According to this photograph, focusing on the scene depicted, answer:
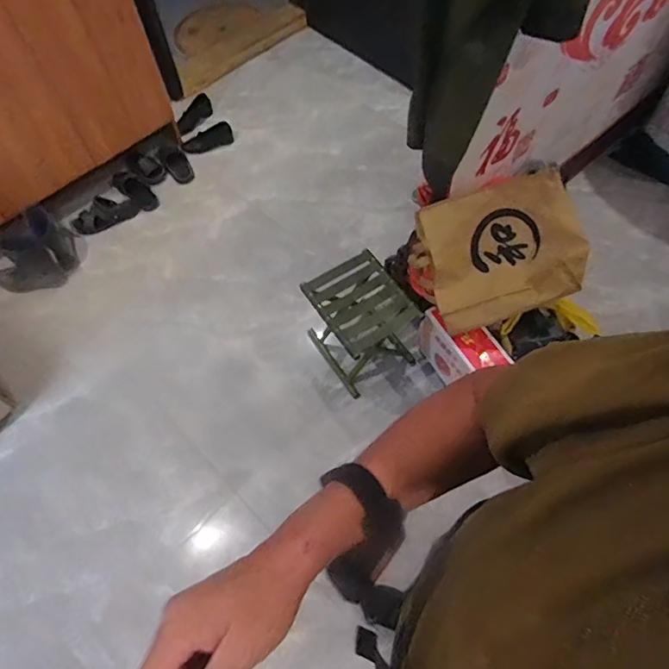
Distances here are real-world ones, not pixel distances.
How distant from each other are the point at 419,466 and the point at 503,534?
88 millimetres

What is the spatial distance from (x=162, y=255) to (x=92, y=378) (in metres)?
0.570

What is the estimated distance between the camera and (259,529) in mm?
1423

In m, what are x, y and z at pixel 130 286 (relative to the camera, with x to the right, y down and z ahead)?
(-0.794, -0.186, 1.887)

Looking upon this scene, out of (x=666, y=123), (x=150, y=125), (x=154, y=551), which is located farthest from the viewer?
(x=150, y=125)

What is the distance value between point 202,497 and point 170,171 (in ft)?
5.176

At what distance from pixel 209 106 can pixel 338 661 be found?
8.298ft

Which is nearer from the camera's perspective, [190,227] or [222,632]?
[222,632]

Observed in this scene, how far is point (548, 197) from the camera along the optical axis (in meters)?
1.320

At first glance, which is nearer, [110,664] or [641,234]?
[110,664]

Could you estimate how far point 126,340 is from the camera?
1.730 m

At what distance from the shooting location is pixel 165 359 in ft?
5.524

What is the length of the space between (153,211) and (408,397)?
1.435 m

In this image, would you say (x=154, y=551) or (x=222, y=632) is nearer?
(x=222, y=632)

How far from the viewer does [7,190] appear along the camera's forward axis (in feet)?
6.170

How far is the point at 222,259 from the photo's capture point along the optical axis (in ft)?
6.454

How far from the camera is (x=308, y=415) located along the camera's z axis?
1.698 metres

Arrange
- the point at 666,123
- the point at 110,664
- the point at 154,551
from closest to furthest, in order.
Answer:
the point at 110,664 < the point at 154,551 < the point at 666,123

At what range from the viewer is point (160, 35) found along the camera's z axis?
2.312 m

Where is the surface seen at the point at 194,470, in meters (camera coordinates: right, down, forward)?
(-0.445, 0.431, 1.540)

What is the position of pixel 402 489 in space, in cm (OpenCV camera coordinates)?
(5.1, 11.7, 36.7)

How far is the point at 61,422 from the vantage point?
1.649 metres

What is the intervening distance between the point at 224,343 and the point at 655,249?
1683 mm
